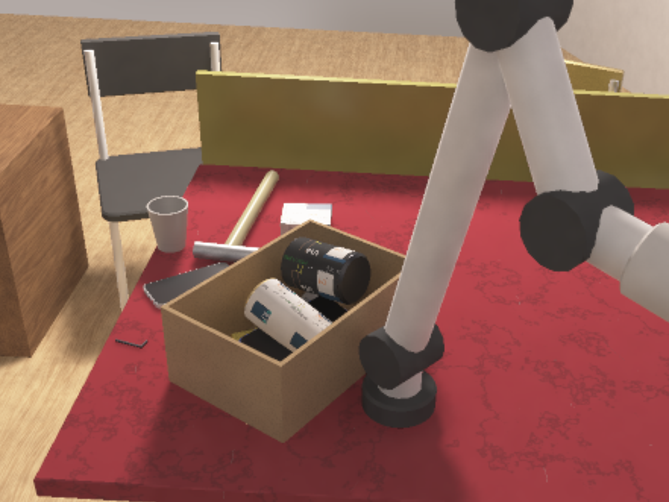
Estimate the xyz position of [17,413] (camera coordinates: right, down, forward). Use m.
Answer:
(-0.896, 0.460, 2.529)

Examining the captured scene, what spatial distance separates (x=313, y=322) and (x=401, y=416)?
0.169m

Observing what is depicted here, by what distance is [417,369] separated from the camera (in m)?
1.074

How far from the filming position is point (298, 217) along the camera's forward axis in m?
1.520

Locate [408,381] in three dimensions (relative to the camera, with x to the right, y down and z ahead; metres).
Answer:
(0.093, 0.163, 1.089)

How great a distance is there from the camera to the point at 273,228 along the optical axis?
1548mm

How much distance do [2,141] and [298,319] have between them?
5.939 ft

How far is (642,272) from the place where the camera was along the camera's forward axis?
73.1 cm

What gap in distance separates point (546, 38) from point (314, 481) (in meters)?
0.568

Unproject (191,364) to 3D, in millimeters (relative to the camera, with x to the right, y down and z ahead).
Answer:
(-183, 146, 1136)

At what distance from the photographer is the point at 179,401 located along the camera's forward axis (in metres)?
1.151

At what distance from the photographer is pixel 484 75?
812 mm

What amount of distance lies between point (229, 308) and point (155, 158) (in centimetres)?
178.3

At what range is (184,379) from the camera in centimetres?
116.2

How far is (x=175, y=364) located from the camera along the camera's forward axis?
3.808 feet

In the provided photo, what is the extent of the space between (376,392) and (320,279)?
7.08 inches

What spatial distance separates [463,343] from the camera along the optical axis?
126.0 centimetres
